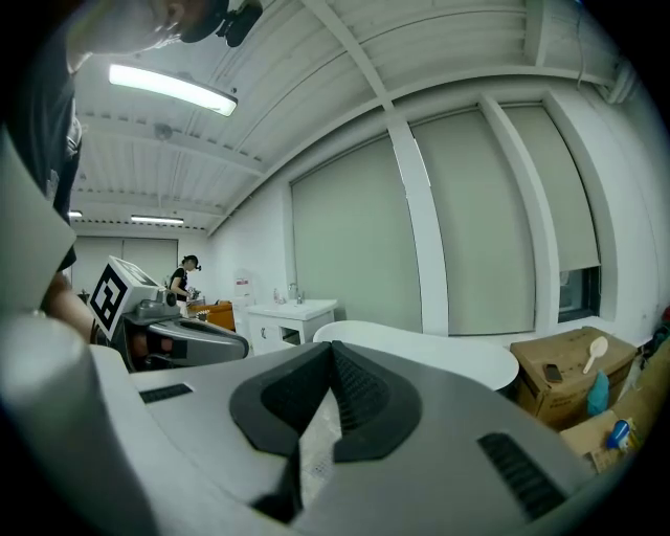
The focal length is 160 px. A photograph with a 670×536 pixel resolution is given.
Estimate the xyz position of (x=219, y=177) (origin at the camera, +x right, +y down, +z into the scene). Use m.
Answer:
(-1.933, -1.483, 2.079)

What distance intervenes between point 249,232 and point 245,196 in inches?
27.45

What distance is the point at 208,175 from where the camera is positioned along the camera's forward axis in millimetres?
1946

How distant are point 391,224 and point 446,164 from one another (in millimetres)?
763

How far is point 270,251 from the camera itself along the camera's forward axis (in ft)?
7.271

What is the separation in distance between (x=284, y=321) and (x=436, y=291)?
128.4cm

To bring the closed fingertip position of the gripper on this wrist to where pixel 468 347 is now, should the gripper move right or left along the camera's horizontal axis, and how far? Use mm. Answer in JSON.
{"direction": "right", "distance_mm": 890}

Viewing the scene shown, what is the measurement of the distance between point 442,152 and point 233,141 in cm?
235.5

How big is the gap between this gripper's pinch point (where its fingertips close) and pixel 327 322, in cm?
144.2

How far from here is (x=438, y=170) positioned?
3.755 feet

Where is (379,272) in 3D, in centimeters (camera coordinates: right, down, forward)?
(41.9, 5.9, 148.2)

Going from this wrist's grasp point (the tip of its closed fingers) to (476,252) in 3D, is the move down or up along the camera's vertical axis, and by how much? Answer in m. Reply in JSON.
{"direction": "up", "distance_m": 0.162}

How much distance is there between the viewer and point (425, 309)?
1.133 metres

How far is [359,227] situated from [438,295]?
97.0 cm

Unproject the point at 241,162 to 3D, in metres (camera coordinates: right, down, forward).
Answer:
(-1.275, -1.405, 1.730)

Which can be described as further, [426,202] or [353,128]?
[353,128]

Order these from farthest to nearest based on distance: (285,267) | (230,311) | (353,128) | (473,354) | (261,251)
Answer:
(230,311) > (261,251) > (285,267) > (353,128) > (473,354)

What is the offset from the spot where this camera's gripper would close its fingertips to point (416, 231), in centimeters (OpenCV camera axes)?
(65.3, -33.2, 107.1)

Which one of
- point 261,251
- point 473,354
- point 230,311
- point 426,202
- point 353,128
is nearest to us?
point 473,354

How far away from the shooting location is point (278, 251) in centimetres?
210.5

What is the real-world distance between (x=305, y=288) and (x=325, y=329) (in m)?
0.942

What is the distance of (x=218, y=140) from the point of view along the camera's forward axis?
1.382 m

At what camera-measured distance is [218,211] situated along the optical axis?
118.36 inches

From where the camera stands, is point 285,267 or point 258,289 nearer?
point 285,267

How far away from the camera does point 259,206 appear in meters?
2.434

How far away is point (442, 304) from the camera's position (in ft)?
3.470

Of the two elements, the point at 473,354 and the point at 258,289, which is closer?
the point at 473,354
